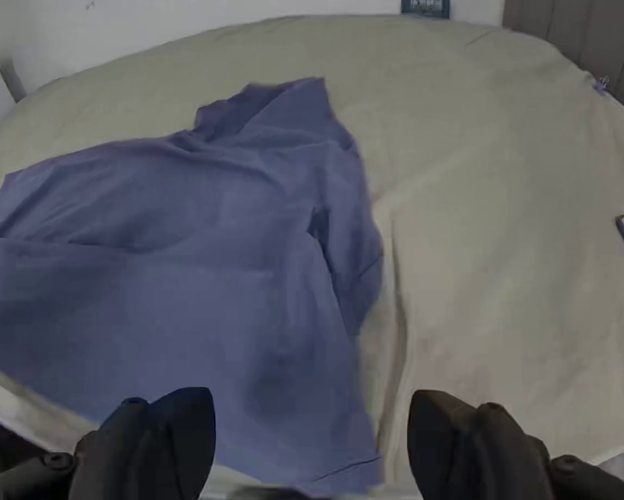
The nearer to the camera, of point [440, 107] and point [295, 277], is point [295, 277].
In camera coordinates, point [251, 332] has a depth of 214mm.
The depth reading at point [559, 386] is 163mm.
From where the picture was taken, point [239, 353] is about 204mm away.
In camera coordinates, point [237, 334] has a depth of 214mm.
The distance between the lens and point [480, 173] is 283mm.
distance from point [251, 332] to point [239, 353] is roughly 18mm
